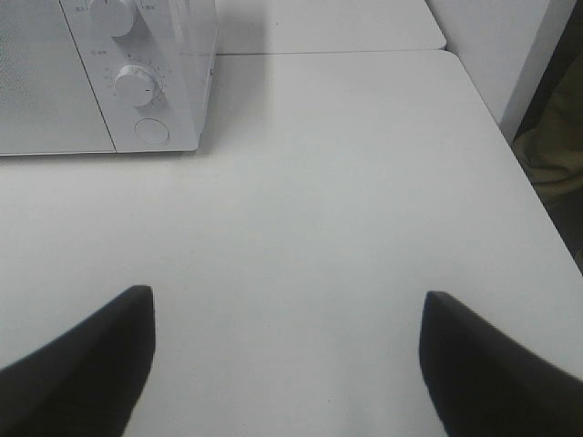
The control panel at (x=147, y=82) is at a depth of 43.7 centimetres.
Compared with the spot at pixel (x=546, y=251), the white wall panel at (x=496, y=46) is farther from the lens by 14.5 centimetres.
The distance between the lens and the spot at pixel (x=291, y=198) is 48.7 centimetres.
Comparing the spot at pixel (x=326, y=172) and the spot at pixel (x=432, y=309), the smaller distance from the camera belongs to the spot at pixel (x=432, y=309).
